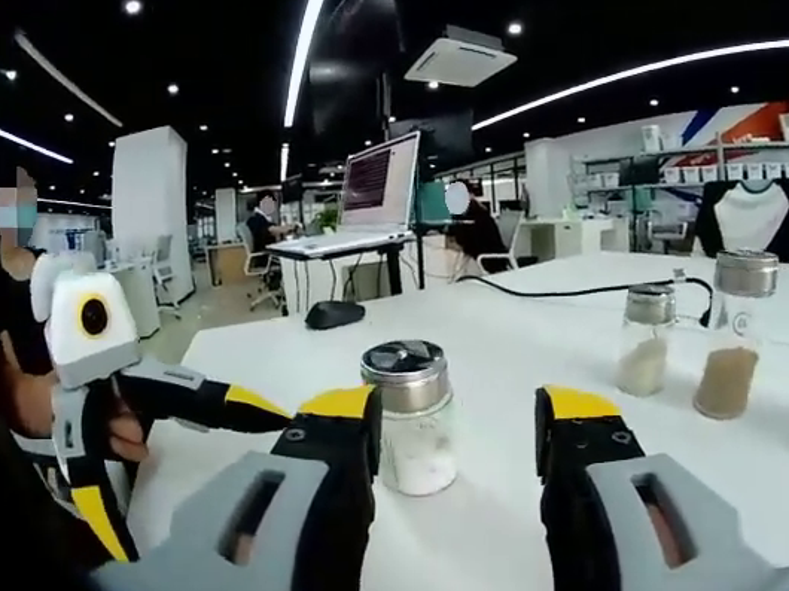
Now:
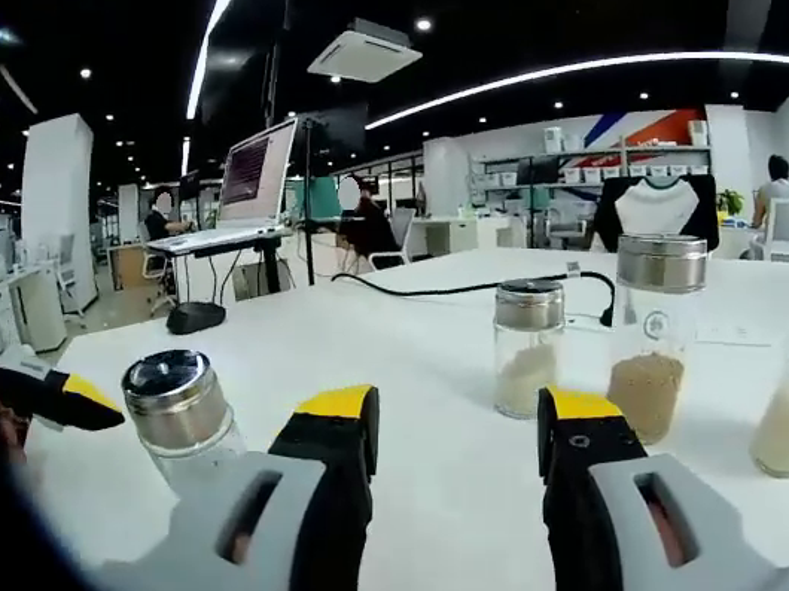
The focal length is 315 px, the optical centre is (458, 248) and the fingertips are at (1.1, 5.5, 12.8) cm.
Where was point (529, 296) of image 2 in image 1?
[648, 298]
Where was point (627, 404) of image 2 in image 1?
[713, 388]
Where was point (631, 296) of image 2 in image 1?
[725, 300]
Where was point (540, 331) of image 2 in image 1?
[656, 326]
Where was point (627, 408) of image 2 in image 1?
[712, 393]
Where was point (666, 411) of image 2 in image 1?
[744, 395]
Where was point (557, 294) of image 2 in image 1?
[671, 296]
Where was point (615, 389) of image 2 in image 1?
[707, 376]
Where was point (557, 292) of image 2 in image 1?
[671, 295]
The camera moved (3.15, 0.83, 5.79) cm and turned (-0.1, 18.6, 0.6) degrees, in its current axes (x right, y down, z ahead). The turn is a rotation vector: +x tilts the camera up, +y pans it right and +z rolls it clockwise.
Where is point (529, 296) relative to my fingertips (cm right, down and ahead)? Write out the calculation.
Match in image 1: (648, 298)
Lens distortion: too large to triangulate
Depth ≈ 18.0 cm
Right of the camera ≈ 4.1 cm
Down from the camera ≈ 2.9 cm
Offset = (right, down, depth) − fingertips = (4.1, 2.9, 18.0) − (1.1, 5.5, 12.8) = (3.0, -2.6, 5.2) cm
Between the fingers? no
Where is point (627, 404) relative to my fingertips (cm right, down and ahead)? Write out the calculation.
Match in image 1: (713, 388)
Lens distortion: too large to triangulate
Depth ≈ 14.5 cm
Right of the camera ≈ 9.6 cm
Down from the camera ≈ 8.9 cm
Offset = (right, down, depth) − fingertips = (9.6, 8.9, 14.5) − (1.1, 5.5, 12.8) = (8.5, 3.4, 1.7) cm
Between the fingers? no
